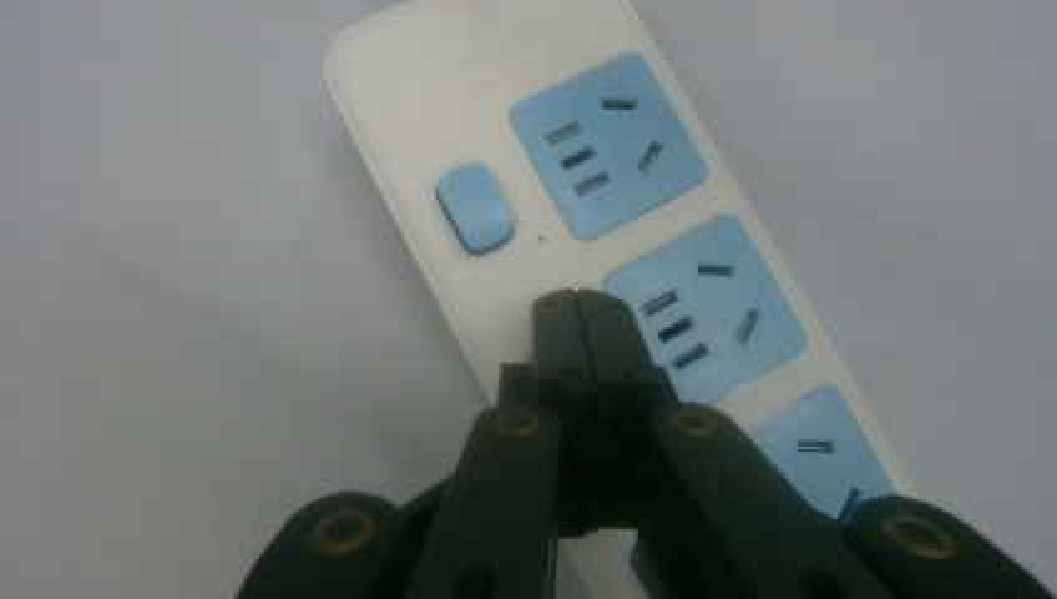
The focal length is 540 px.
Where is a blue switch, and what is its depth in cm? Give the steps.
Pixel: (472, 195)
Edges: (457, 168), (497, 248)
Apparent size = sqrt((497 - 457)^2 + (248 - 168)^2) = 89 px
Physical size: about 1.9 cm
Depth = focal length * physical size / apparent size = 540 * 1.9 / 89 = 11.5 cm
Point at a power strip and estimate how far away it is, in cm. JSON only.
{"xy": [557, 180], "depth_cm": 11.5}
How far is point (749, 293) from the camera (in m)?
0.12
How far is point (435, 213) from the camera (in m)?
0.11
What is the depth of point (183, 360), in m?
0.13
